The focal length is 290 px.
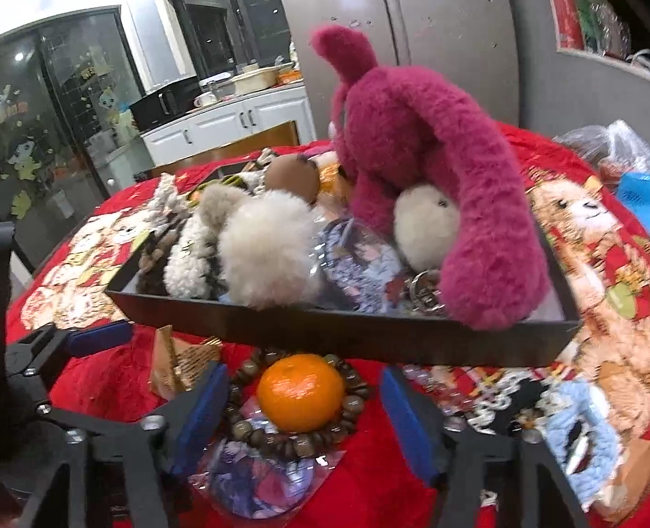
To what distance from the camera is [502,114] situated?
89.9 centimetres

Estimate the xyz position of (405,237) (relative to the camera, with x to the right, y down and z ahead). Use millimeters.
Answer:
(46, -15, 158)

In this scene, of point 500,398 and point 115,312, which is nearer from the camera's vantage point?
point 500,398

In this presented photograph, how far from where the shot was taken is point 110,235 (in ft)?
1.165

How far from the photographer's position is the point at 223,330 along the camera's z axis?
0.518ft

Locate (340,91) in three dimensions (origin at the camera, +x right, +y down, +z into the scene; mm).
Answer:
(13, -122, 175)

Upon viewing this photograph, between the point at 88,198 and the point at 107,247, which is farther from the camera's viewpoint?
the point at 88,198

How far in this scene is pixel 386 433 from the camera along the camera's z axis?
113 mm

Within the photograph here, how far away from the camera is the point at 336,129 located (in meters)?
0.182

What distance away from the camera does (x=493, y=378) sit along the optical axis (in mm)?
120

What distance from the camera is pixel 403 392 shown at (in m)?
0.091

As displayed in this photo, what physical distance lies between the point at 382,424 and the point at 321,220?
0.108 meters

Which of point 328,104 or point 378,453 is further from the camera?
point 328,104

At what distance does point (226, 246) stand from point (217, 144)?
184.1 centimetres

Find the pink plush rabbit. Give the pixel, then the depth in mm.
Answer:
(426,154), 145 mm

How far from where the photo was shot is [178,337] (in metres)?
0.178

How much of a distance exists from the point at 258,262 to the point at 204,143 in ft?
6.253

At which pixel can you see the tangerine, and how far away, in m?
[300, 392], 0.110 m

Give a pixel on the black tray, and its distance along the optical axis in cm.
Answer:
(402, 336), 12.2 cm

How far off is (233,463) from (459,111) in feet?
0.615

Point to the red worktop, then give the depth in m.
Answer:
(379,517), 0.083 m
